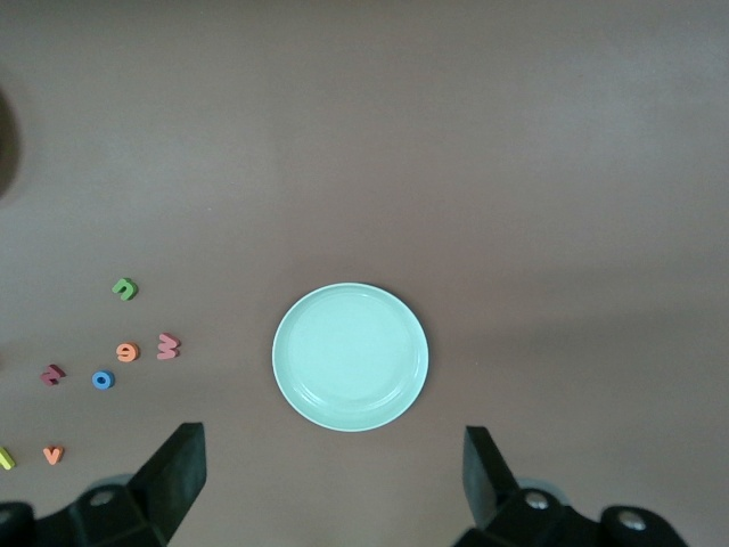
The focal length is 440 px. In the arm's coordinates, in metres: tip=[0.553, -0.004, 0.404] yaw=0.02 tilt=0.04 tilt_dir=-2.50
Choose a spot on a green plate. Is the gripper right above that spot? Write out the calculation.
Green plate: pixel (350, 357)
Where the gripper would land: (366, 277)
Error right in the picture ≈ -0.022 m
Error up in the picture ≈ -0.105 m
Picture right, in the arm's axes = (cos(yaw), sin(yaw)) = (cos(0.02), sin(0.02)) = (1.000, 0.020)
Picture up, in the arm's axes = (-sin(yaw), cos(yaw)) = (-0.020, 1.000)
Move = error right * picture right + error up * picture up = -0.022 * (1.000, 0.020) + (-0.105) * (-0.020, 1.000) = (-0.020, -0.105) m
Target = tip + move = (0.553, -0.004) + (-0.020, -0.105) = (0.533, -0.109) m
Length of the move = sqrt((-0.020)^2 + (-0.105)^2) = 0.107 m
Lined up (within 0.02 m)? 0.107 >= 0.02, so no
